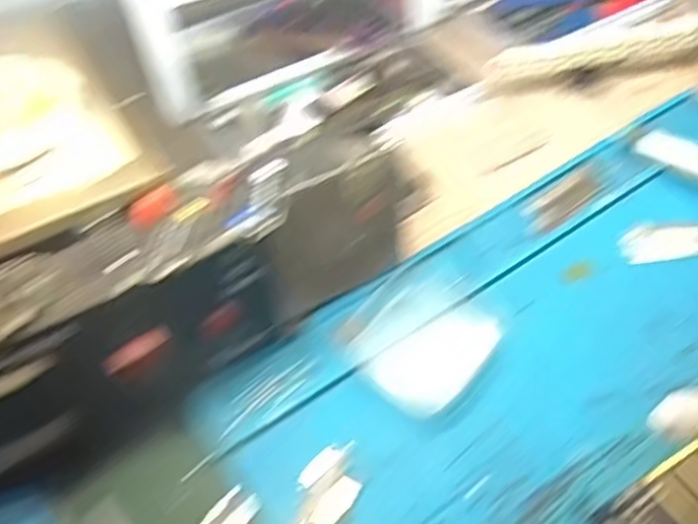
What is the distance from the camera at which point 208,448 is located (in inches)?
12.88

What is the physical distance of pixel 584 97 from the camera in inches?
19.21

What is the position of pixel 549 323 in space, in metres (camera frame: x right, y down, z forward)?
(0.101, 0.031, 0.353)

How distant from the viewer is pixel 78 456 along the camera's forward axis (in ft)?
1.030

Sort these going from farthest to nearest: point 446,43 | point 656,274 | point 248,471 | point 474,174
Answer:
point 446,43, point 474,174, point 656,274, point 248,471

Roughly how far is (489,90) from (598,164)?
0.307 feet

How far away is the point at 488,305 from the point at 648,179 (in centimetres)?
13.4

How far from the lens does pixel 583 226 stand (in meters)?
0.394

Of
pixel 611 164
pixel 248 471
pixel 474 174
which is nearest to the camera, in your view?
pixel 248 471

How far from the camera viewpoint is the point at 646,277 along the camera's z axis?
0.369 metres

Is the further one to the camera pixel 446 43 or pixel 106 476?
pixel 446 43

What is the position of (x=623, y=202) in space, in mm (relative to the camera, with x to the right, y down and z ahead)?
(158, -34, 401)

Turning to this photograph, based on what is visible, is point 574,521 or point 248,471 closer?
point 574,521

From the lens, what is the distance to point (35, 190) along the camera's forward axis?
0.963 ft

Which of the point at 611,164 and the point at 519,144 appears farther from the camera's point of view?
the point at 519,144

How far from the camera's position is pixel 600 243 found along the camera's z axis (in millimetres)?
386

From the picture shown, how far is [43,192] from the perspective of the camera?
0.294 meters

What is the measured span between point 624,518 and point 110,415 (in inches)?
8.89

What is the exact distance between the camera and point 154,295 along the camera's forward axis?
34.5 centimetres

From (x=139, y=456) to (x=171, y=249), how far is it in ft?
0.333

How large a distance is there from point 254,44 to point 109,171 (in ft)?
0.884

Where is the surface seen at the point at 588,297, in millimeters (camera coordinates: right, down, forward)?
(125, 18, 364)

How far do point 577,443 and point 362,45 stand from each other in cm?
33.5
